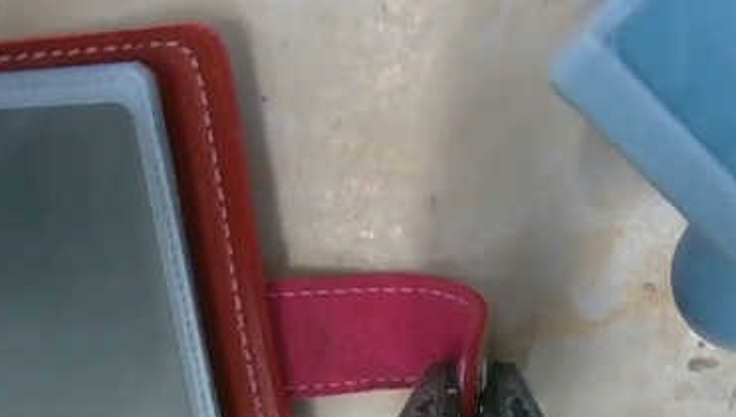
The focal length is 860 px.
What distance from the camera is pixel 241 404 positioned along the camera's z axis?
150 mm

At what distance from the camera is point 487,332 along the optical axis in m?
0.146

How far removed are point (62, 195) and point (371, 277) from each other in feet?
0.165

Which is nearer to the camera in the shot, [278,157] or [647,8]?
[647,8]

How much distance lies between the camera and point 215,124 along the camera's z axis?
141 millimetres

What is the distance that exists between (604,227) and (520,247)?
14mm

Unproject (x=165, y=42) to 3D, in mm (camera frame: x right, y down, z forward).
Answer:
(-30, -25, 140)

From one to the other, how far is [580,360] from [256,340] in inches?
2.18

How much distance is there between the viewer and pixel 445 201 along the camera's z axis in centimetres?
14.2

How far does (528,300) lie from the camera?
5.66 inches

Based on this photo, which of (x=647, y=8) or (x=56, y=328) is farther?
(x=56, y=328)

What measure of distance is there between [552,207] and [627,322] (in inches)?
0.95

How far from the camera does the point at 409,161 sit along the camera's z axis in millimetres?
141

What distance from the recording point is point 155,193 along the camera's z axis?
5.53 inches

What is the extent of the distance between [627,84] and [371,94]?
0.084m

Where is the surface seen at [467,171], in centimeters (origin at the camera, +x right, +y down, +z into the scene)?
(1.7, -0.6, 14.0)

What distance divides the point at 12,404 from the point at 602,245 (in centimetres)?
10.4

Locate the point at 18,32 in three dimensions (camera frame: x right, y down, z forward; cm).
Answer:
(-5.5, -2.8, 14.8)

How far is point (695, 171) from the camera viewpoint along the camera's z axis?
5.8cm

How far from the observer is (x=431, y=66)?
13.7 cm
